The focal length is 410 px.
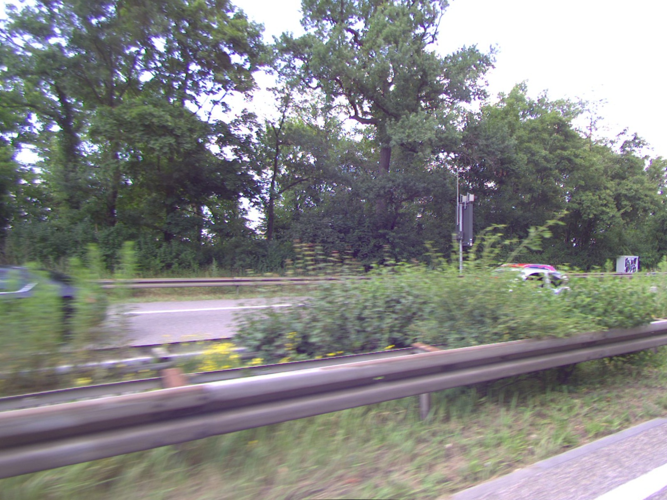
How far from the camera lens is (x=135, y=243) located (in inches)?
723

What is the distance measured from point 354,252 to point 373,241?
4.07 feet

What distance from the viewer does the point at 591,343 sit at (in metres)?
4.23

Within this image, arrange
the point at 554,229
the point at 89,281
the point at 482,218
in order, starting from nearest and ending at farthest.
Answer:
the point at 89,281
the point at 482,218
the point at 554,229

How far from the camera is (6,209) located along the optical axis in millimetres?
18531

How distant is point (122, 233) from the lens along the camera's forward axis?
59.9 feet

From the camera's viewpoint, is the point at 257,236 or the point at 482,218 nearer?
the point at 257,236

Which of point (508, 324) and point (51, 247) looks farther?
point (51, 247)

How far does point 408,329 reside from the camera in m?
4.58

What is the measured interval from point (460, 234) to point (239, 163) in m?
13.2

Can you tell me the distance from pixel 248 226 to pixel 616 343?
58.3 ft

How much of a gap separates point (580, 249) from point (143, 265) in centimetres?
3060

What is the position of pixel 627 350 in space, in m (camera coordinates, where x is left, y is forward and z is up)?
(-3.61, 4.85, -1.19)

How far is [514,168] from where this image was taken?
24.5 meters

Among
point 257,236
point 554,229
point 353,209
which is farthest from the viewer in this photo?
point 554,229

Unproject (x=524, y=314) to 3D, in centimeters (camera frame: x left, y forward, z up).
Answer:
(-165, 345, -54)

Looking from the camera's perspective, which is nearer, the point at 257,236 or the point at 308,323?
the point at 308,323

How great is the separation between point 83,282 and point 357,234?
1967 centimetres

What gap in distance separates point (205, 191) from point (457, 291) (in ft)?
53.8

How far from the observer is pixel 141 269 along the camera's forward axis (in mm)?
18499

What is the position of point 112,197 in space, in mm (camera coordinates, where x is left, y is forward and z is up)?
(9552, 18385, 2188)

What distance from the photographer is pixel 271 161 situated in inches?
898

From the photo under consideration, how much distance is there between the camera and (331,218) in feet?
75.8
